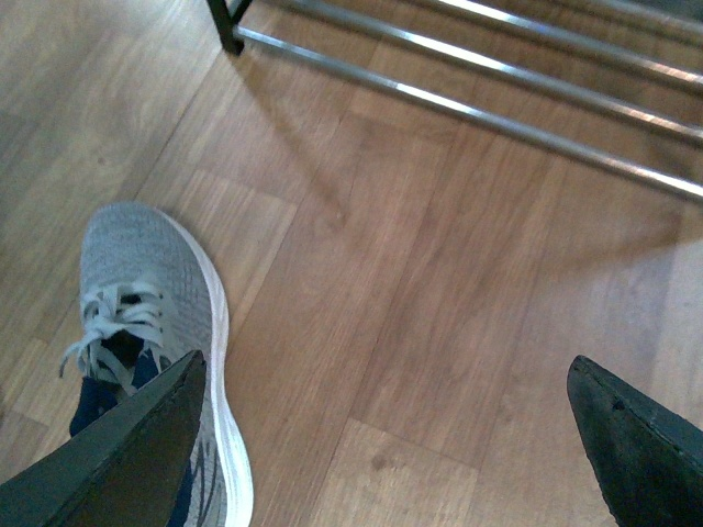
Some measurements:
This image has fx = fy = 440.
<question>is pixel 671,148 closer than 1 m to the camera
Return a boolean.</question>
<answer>True</answer>
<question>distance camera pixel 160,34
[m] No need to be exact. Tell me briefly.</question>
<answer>Its depth is about 0.47 m.</answer>
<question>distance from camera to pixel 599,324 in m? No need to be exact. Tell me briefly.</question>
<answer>0.38 m.</answer>
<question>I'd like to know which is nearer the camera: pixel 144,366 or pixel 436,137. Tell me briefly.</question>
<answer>Pixel 144,366 sits closer.</answer>
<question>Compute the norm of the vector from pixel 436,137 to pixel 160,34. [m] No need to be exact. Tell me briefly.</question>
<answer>I get 0.32 m.</answer>
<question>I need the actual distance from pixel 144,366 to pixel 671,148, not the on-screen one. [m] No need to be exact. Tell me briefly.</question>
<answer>roughly 0.50 m</answer>
